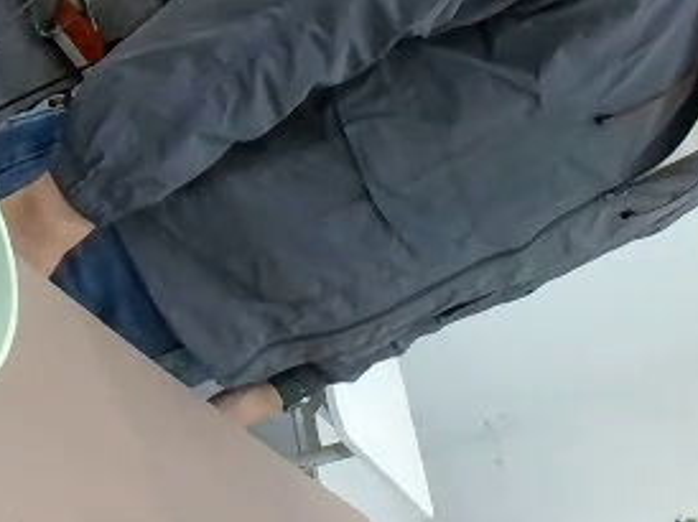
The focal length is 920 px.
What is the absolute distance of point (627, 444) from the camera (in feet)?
11.42

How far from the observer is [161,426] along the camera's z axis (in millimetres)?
715

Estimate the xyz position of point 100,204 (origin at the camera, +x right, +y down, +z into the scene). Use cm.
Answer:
(-18.4, -4.2, 66.4)

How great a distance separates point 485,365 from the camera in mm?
3690

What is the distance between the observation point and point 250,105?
2.153 ft

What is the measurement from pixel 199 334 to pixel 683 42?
472 millimetres

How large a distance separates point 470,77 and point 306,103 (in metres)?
0.13

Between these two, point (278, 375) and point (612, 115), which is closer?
point (612, 115)

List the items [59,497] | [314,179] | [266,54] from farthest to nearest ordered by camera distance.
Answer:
[314,179] > [266,54] > [59,497]

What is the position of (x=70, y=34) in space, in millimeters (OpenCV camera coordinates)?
(-816, -668, 2560)

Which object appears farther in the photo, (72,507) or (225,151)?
(225,151)

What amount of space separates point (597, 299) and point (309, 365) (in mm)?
2716

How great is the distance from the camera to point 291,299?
77.0 cm

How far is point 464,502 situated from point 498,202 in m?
3.04

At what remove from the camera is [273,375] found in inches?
34.05

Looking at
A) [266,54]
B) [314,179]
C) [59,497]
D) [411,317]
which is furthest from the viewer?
[411,317]

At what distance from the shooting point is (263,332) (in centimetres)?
79.2

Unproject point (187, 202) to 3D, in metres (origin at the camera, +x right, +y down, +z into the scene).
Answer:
(-0.131, -0.048, 0.736)

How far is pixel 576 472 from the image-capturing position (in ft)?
11.47

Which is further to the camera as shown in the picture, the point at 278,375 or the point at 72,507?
the point at 278,375

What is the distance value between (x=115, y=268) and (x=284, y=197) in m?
0.15

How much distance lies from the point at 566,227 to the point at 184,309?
0.34 m

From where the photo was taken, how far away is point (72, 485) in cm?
55.1
